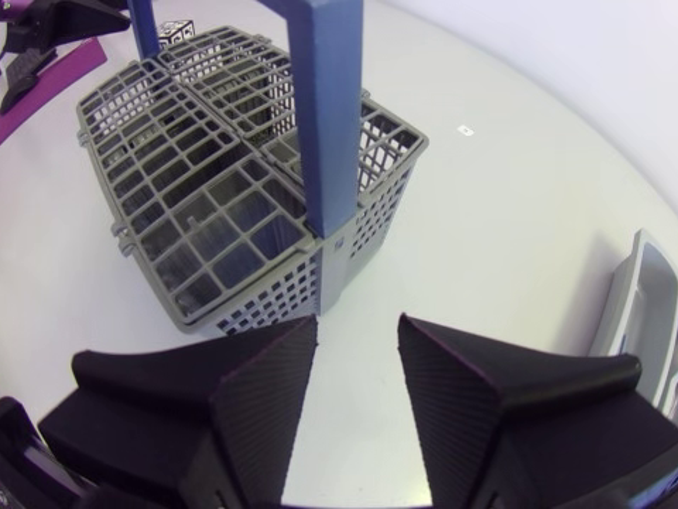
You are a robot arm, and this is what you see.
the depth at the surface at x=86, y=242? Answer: 24.5 centimetres.
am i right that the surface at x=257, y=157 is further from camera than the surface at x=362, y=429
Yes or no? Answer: No.
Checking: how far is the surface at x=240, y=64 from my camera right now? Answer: 18.4 centimetres.
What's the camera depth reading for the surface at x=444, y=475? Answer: 6.7 centimetres.
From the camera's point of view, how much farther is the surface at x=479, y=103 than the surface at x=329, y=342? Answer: 14.9 centimetres.
